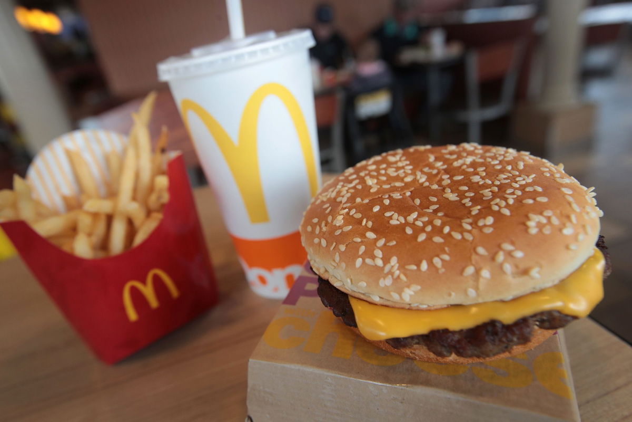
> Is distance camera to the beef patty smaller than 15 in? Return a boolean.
True
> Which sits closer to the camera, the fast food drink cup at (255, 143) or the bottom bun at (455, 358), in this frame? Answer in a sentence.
The bottom bun is the nearer one.
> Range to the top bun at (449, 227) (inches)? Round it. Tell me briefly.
Estimated at 7 in.
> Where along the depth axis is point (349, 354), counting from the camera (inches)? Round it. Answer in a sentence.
It's roughly 8 in from the lens.
